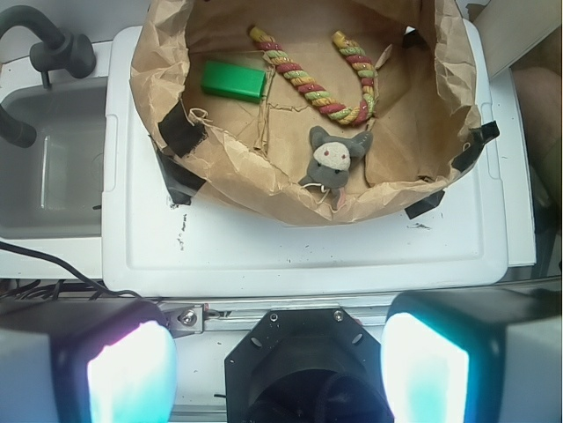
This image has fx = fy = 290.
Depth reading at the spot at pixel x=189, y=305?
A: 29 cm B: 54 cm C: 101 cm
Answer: A
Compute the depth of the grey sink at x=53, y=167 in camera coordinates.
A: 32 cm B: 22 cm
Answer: A
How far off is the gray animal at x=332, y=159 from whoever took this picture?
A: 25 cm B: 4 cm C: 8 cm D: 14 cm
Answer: A
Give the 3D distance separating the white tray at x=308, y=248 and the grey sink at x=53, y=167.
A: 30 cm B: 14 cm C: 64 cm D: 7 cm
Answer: A
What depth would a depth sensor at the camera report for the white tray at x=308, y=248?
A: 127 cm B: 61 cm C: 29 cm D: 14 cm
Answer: C
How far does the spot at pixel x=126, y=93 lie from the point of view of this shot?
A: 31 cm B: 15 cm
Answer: A
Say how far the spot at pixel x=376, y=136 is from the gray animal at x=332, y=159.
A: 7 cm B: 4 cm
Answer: A
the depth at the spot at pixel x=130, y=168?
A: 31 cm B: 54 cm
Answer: A
